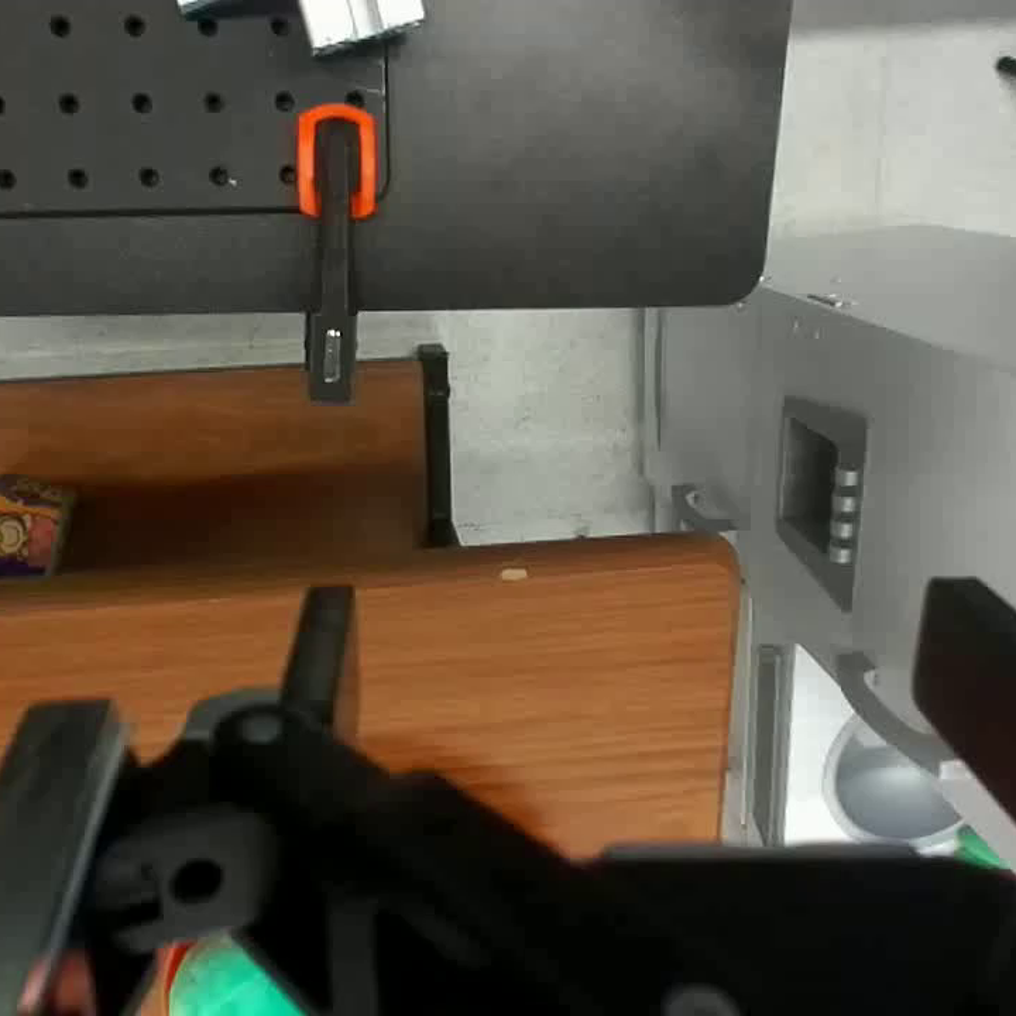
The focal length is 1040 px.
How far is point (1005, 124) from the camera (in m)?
1.12
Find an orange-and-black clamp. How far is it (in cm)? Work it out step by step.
Pixel: (335, 153)
Edges: (337, 105), (337, 402)
Apparent size = 402 - 105 = 297 px
True size ≈ 10.7 cm
Depth = focal length · true size / apparent size = 1040 · 10.7 / 297 = 37.5 cm
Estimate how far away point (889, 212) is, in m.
1.14
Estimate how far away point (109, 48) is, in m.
0.36
